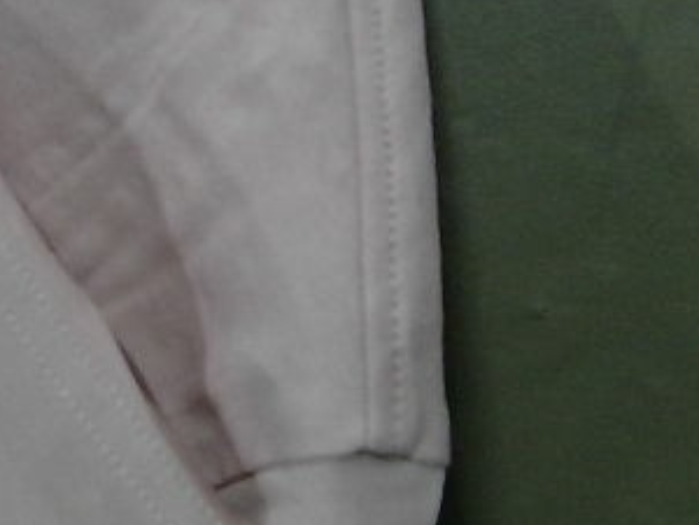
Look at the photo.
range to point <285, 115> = 18.6cm.
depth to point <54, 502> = 19.0cm.
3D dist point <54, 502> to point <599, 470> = 9.5cm.
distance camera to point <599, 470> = 19.4cm.
